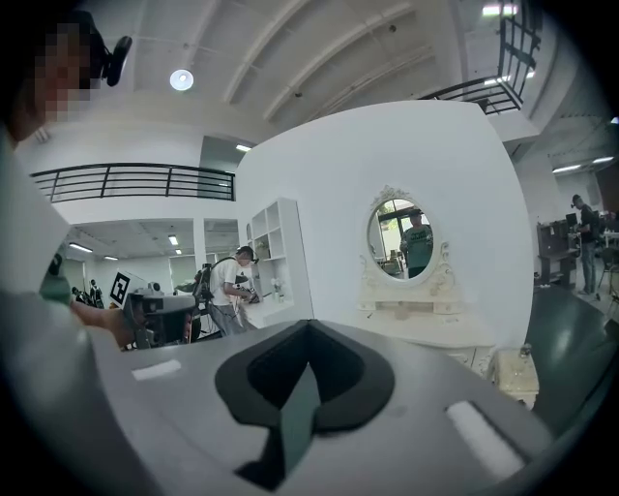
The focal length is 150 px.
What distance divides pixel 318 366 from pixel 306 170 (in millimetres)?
1703

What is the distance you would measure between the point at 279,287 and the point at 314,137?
5.516ft

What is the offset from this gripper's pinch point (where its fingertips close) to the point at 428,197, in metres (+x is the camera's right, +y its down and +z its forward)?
(0.742, -0.367, 0.625)

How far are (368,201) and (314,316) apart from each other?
126.9 cm

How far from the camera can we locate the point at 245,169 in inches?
111.10

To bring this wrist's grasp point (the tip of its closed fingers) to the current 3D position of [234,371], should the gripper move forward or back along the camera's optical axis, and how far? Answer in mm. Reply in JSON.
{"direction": "back", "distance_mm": 62}

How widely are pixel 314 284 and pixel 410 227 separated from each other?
1.045m

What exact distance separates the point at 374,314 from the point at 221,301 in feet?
5.007

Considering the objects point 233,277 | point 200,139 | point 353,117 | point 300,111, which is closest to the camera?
point 353,117

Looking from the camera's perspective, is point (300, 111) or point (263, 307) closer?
point (263, 307)

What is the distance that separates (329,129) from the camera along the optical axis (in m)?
1.236

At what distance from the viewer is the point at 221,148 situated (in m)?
3.567

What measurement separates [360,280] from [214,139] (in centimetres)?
545.7

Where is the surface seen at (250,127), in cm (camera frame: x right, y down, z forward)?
(-203.8, -409.9, 393.9)

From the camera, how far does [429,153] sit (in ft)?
2.243

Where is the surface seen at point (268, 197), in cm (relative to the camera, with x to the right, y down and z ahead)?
(-63.5, -77.6, 212.0)

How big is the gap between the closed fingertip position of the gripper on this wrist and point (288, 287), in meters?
1.404

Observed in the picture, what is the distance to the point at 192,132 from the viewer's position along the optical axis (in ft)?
9.516

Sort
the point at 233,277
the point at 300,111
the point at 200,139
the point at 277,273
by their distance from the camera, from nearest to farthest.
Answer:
the point at 233,277 < the point at 277,273 < the point at 200,139 < the point at 300,111

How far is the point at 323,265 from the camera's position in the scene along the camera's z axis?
4.643 ft

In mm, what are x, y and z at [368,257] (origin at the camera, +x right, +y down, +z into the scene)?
(442, 69, 1050)

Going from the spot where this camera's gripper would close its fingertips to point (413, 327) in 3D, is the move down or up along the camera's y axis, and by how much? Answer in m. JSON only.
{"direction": "down", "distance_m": 0.366}

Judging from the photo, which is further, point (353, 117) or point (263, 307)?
point (263, 307)

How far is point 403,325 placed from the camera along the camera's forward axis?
2.178 ft

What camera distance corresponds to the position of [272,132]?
4435 millimetres

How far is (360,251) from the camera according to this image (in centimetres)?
110.9

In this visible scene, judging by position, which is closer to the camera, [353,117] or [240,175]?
[353,117]
